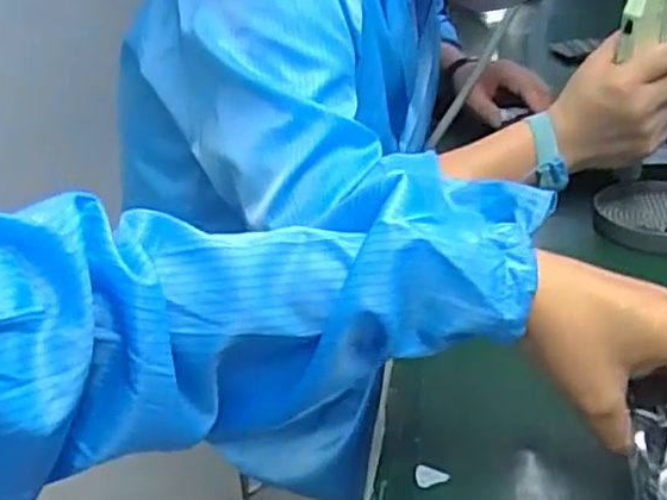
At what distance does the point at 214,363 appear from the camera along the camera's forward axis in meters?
0.380

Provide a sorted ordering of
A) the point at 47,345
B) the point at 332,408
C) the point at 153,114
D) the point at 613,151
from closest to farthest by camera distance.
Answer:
the point at 47,345, the point at 613,151, the point at 153,114, the point at 332,408

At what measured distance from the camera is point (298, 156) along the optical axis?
646mm

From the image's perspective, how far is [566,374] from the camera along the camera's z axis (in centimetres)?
38.0

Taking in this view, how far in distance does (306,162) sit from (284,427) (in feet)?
1.264

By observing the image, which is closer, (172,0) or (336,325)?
(336,325)

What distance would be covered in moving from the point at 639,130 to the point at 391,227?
0.378 meters

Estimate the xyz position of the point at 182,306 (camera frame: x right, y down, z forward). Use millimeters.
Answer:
(-68, 26, 364)

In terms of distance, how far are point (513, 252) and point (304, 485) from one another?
26.13 inches

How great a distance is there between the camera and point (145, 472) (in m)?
1.377

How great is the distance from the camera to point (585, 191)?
74.1 centimetres

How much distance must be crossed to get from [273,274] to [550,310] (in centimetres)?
13.1

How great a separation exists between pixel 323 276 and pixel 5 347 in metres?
0.139

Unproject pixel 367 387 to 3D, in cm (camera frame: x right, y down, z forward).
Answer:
(3.6, 14.7, 85.2)

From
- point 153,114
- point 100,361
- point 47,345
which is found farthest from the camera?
point 153,114

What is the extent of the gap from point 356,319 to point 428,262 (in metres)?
0.043

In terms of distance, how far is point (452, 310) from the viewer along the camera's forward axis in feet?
1.221

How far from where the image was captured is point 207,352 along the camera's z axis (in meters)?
0.370

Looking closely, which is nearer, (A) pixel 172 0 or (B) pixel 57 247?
(B) pixel 57 247

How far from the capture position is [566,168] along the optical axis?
694 mm

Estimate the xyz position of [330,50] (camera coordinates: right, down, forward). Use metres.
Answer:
(-0.002, -0.169, 0.676)

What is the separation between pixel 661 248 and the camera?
65.7cm

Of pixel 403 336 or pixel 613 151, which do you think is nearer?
pixel 403 336
